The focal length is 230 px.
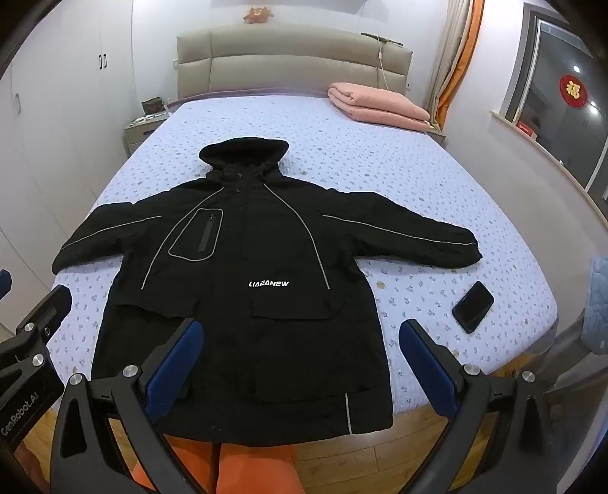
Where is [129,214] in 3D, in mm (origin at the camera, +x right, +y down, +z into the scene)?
(-441, -95, 471)

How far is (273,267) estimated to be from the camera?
1.440 feet

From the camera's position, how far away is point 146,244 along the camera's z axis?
0.426 meters

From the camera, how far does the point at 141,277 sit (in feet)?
1.239

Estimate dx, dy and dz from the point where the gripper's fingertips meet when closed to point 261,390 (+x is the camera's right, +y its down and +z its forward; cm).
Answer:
(-6.4, 17.1, 17.5)

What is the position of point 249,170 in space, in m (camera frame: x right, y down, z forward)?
(-0.150, -0.224, 0.611)

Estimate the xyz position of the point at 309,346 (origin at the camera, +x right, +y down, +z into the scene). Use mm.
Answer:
(10, 153, 358)

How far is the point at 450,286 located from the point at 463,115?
2.057m

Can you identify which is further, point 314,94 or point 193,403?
point 314,94

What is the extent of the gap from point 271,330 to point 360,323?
0.153m

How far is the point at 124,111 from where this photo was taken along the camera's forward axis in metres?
1.296

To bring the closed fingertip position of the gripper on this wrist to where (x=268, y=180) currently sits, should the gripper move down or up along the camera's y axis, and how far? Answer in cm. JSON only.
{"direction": "up", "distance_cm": 22.3}

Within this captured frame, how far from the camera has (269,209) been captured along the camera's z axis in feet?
1.747

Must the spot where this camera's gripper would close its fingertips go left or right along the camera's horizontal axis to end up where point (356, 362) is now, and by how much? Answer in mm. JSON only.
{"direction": "right", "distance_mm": 86}

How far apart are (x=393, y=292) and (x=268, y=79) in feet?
5.569

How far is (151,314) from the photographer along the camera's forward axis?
1.107 ft

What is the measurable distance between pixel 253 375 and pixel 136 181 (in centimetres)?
67.5

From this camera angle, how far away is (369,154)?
84.5 cm

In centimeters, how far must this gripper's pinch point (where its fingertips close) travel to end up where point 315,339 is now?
26.2

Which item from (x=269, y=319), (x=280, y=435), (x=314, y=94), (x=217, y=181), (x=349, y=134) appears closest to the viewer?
(x=280, y=435)

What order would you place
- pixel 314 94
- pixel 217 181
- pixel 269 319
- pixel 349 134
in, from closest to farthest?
pixel 269 319
pixel 217 181
pixel 349 134
pixel 314 94

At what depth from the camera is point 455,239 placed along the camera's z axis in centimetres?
56.1

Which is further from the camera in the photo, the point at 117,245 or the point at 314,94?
the point at 314,94

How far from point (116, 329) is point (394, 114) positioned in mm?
1514

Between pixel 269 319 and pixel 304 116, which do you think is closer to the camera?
pixel 269 319

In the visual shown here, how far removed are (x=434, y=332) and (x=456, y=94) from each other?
93.59 inches

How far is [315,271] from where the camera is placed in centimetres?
44.5
